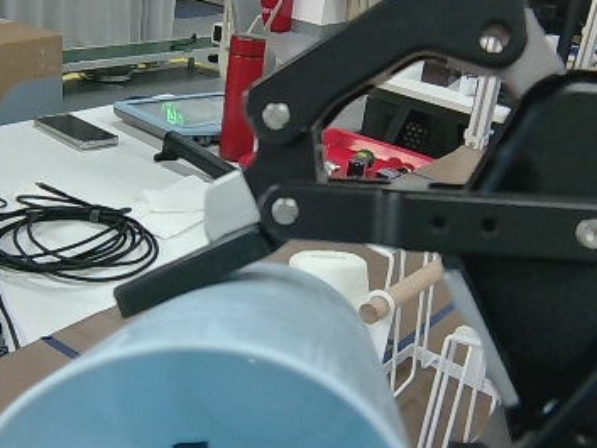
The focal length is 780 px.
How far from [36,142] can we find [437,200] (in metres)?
1.301

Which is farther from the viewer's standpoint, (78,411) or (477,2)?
(78,411)

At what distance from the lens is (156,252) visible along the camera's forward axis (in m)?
1.042

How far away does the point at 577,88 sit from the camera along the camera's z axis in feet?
0.485

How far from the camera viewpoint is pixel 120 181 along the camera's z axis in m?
1.244

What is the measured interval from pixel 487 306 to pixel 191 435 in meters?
0.094

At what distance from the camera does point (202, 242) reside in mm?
1091

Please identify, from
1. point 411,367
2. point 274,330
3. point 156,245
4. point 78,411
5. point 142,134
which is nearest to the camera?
point 274,330

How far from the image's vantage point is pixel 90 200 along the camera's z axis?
1166mm

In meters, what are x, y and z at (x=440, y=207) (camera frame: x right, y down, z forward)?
(0.027, -0.003, 0.149)

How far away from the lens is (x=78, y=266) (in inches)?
38.16

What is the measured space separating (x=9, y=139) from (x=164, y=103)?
0.330 metres

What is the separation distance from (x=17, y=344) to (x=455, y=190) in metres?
0.718

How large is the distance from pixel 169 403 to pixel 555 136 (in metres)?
0.121

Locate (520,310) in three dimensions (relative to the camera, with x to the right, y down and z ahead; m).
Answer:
(0.043, 0.017, 0.155)

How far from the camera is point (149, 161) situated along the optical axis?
1348 millimetres

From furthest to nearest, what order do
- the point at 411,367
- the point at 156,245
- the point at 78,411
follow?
1. the point at 156,245
2. the point at 411,367
3. the point at 78,411

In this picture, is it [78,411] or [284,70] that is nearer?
[284,70]

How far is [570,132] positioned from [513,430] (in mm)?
60

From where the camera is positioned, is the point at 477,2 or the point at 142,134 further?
the point at 142,134

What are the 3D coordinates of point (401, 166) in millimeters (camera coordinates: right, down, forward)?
(184, -103, 1401)

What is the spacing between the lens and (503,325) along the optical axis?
156 millimetres

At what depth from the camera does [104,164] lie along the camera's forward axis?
4.270 feet
